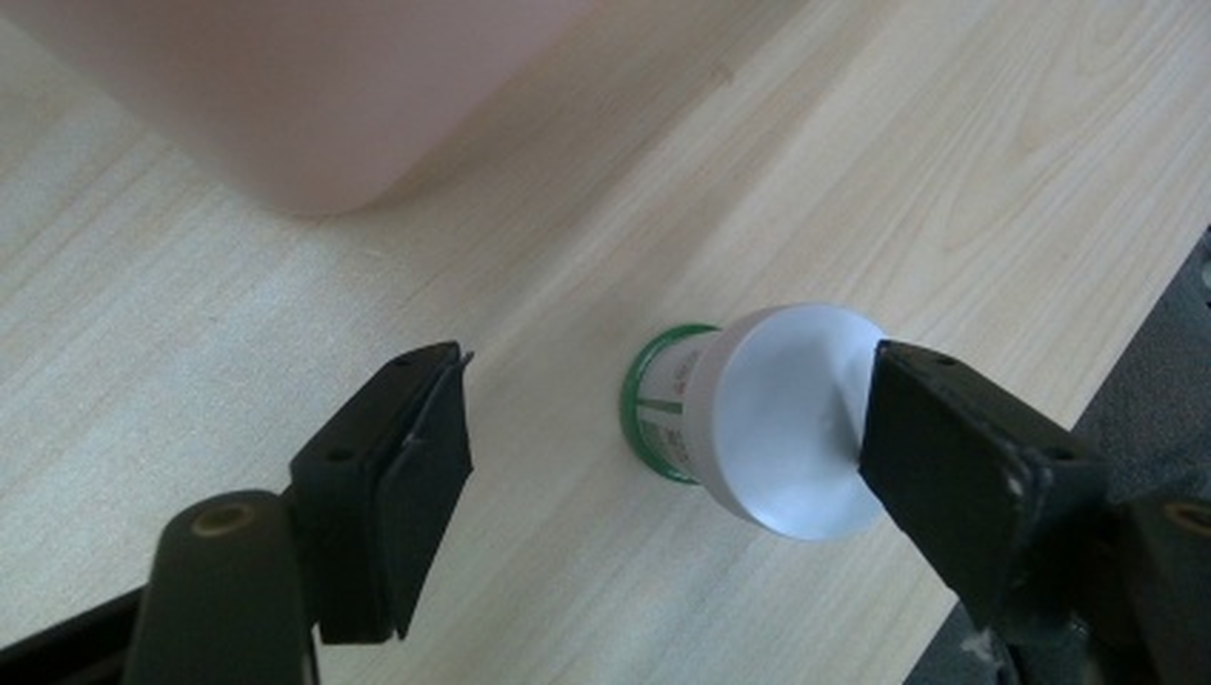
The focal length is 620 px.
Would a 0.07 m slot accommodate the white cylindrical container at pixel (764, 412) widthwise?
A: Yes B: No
A
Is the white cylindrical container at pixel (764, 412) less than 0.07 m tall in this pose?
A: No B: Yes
B
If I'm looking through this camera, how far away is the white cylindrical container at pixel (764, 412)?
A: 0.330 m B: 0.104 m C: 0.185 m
B
